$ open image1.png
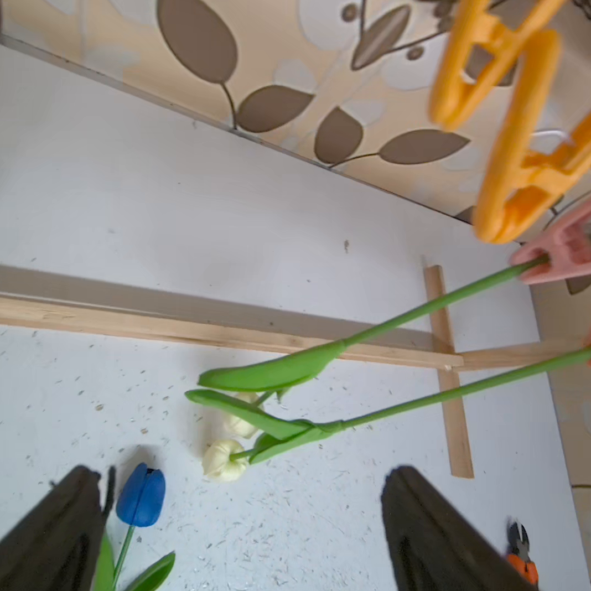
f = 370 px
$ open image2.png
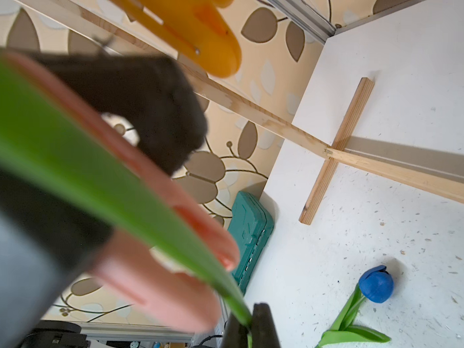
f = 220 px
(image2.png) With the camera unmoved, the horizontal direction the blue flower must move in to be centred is left.
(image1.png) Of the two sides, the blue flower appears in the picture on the left.
